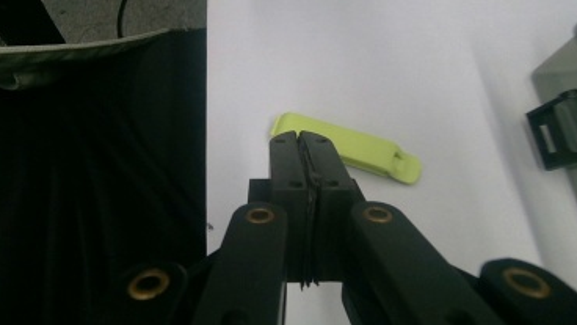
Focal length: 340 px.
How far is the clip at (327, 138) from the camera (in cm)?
15.0
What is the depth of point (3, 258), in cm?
18.5
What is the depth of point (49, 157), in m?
0.237
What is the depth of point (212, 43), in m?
0.184
